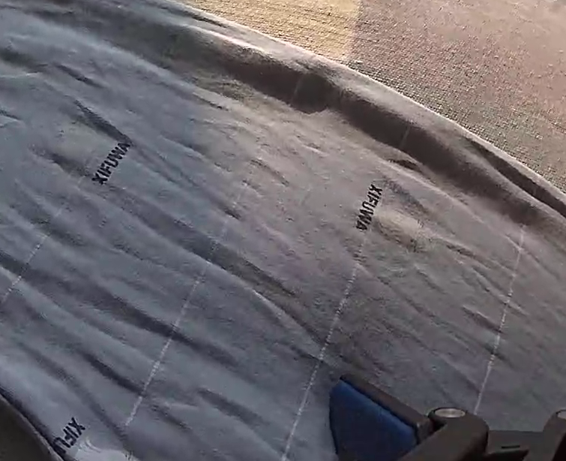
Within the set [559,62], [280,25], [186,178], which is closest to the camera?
[186,178]

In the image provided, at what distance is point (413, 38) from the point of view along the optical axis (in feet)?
0.773

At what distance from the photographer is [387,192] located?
188 mm

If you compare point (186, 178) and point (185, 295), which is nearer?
point (185, 295)

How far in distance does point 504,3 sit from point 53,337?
27.5cm

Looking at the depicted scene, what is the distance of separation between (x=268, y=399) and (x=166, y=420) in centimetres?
2.8

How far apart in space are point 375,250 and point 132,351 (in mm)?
80

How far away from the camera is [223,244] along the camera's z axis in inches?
6.56

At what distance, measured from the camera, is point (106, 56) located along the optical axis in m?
0.198

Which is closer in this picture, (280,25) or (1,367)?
(1,367)

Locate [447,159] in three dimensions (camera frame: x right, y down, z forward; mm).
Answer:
(60, -25, 195)

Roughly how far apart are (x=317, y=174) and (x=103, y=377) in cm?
9.4

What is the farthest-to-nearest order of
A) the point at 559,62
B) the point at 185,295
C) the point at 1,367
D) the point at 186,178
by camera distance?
the point at 559,62, the point at 186,178, the point at 185,295, the point at 1,367

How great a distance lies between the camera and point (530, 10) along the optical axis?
0.278m

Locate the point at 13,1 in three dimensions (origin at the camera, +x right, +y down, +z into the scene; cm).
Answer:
(-11.3, -10.3, 21.0)

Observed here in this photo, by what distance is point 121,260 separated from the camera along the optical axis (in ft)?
0.517

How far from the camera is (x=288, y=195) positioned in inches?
7.08

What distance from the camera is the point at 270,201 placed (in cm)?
17.7

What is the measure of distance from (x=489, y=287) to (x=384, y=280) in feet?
0.124

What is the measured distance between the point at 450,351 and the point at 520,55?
0.160 m

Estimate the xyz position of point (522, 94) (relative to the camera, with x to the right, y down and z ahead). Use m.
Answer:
(0.111, -0.060, 0.232)

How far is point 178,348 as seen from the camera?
14.8cm

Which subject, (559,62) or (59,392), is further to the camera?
(559,62)
